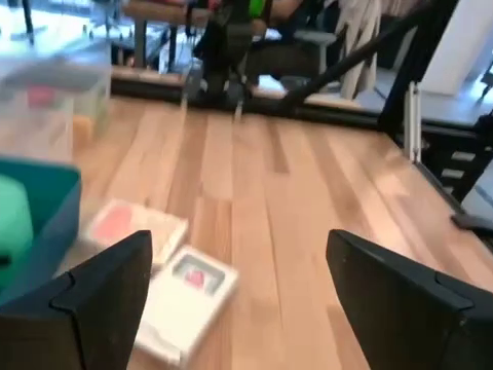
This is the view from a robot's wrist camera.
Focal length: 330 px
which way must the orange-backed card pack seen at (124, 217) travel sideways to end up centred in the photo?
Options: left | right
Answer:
right
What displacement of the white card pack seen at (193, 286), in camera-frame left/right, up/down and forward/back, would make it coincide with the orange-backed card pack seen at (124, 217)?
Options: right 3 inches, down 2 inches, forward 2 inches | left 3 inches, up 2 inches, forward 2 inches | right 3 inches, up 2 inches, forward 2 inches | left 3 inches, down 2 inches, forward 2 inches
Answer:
left 3 inches, up 2 inches, forward 2 inches
